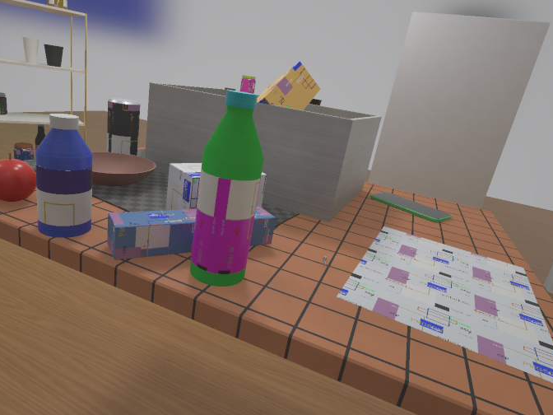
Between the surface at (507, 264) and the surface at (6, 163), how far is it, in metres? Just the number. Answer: 0.738
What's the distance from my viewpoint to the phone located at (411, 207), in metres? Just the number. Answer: 0.806
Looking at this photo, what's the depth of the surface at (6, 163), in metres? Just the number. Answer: 0.471
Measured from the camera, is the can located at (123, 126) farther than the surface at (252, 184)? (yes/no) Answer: Yes.
